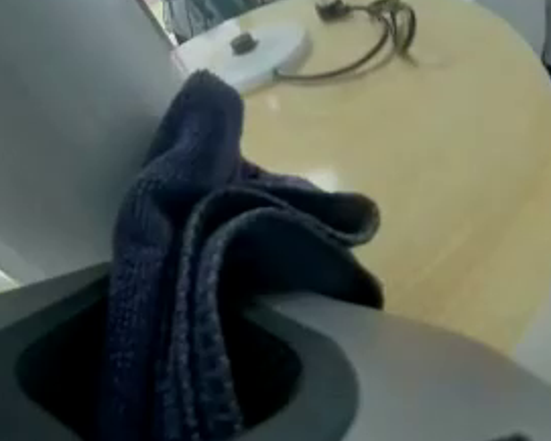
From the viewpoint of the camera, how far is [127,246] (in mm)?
74

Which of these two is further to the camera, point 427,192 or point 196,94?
point 427,192

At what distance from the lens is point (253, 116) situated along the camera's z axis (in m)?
0.265

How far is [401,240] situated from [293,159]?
0.302 ft

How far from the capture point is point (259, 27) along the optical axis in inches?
13.97

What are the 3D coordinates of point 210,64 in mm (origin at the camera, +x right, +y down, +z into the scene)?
(-72, -189, 336)

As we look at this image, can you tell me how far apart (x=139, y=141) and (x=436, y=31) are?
270 millimetres

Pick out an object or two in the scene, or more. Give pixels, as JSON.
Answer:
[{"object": "bunched dark blue cloth", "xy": [192, 248]}]

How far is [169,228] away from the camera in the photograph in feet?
0.261

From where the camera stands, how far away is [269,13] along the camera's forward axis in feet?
1.343

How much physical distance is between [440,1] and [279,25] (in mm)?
183

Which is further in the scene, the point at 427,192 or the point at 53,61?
the point at 427,192

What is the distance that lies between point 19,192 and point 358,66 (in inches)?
10.11

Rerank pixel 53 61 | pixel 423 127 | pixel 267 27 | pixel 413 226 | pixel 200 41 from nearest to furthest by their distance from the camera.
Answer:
pixel 53 61
pixel 413 226
pixel 423 127
pixel 267 27
pixel 200 41

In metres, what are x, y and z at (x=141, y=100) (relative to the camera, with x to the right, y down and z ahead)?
(-0.044, -0.039, 0.090)

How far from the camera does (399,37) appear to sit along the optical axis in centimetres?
24.1

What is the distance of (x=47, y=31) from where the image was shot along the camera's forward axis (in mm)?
60

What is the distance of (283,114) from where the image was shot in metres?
0.252
